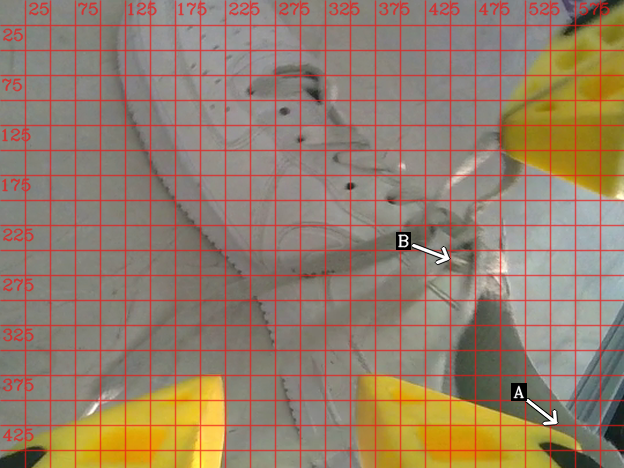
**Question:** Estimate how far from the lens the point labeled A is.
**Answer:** The depth is 18.2 centimeters.

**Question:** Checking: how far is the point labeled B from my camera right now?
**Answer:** Roughly 15.1 centimeters from the viewpoint.

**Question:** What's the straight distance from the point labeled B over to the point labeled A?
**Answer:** Somewhere around 8.9 centimeters.

